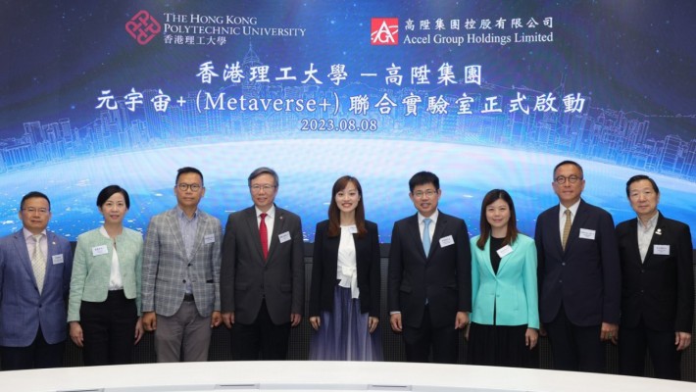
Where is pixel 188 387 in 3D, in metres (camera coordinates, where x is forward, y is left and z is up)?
(2.30, 0.54, -0.65)

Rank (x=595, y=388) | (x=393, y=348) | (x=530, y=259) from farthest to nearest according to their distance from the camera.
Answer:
(x=393, y=348) → (x=530, y=259) → (x=595, y=388)

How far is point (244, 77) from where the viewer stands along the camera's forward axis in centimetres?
543

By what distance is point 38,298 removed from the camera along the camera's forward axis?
4359mm

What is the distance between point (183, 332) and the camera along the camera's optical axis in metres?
4.50

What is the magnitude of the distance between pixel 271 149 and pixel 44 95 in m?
1.81

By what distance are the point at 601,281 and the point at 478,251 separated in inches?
32.1

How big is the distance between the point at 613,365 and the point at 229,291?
2977 mm

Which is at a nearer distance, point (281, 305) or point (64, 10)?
point (281, 305)

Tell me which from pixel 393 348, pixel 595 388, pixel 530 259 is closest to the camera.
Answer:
pixel 595 388

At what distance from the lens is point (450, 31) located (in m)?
5.39

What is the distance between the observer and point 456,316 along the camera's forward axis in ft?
14.2

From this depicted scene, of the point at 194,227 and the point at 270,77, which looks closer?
the point at 194,227

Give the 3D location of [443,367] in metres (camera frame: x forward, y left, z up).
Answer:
(2.61, -0.37, -0.66)

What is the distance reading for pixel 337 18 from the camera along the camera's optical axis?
5.44 meters

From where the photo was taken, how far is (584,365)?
4309mm

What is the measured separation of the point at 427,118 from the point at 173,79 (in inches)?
81.2

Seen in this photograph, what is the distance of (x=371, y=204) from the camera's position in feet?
17.6

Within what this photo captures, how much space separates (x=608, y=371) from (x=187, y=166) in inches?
143

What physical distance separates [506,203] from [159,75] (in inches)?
116

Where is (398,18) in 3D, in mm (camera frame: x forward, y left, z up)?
(5402, -403, 1419)

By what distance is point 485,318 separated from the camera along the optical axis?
4.19 meters

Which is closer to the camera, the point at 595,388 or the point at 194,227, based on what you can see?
the point at 595,388
